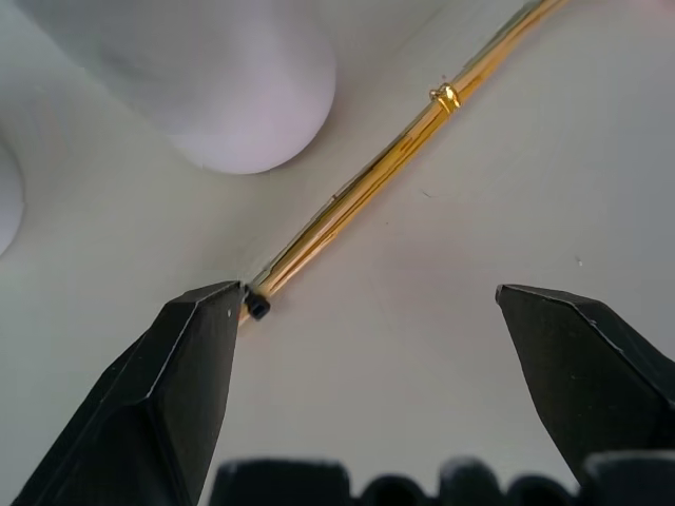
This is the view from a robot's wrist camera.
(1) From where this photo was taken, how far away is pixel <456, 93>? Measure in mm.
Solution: Around 173 mm.
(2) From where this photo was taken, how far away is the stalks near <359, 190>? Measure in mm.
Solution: Around 172 mm.
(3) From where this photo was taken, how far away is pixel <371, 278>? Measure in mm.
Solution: Around 167 mm.
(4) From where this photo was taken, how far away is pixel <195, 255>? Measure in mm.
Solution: Around 178 mm.
